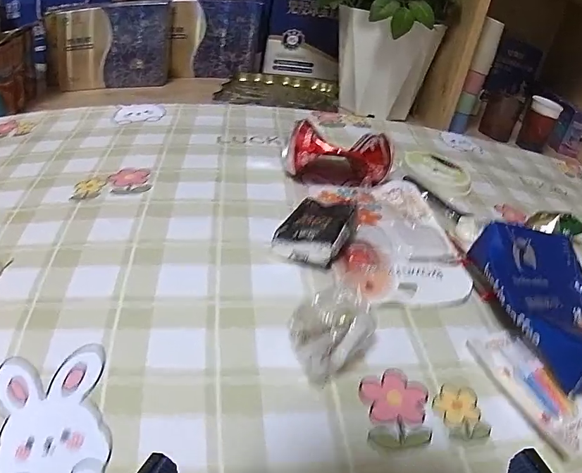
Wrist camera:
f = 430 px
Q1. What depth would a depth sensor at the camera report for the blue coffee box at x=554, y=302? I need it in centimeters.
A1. It's roughly 29.8 cm from the lens.

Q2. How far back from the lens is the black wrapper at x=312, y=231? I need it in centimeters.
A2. The black wrapper at x=312, y=231 sits about 31.9 cm away.

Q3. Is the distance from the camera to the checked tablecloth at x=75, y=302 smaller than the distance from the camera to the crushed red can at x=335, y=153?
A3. Yep

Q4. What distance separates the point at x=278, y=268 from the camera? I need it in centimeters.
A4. Looks like 31.5 cm.

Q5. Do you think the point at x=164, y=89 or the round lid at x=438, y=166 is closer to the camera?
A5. The round lid at x=438, y=166, I think.

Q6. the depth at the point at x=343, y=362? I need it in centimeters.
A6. 24.9 cm, roughly.

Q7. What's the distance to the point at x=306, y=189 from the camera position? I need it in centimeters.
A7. The depth is 41.8 cm.

